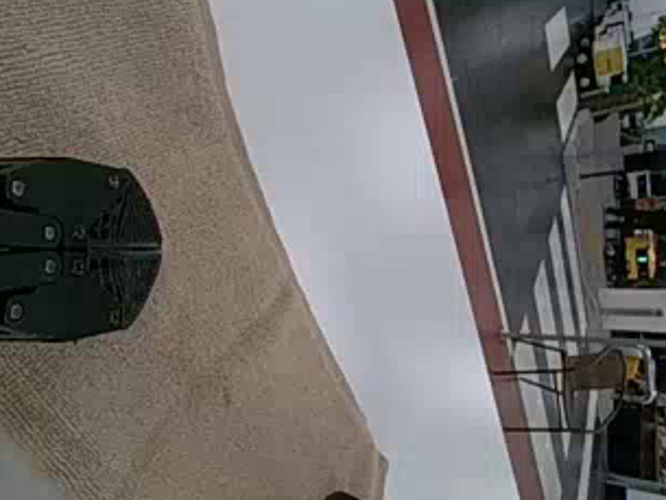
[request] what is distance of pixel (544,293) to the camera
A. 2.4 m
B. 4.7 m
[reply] B
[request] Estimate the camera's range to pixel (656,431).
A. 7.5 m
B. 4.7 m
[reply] A
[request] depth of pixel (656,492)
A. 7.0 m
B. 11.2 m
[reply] A
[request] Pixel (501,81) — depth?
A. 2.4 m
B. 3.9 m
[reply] B
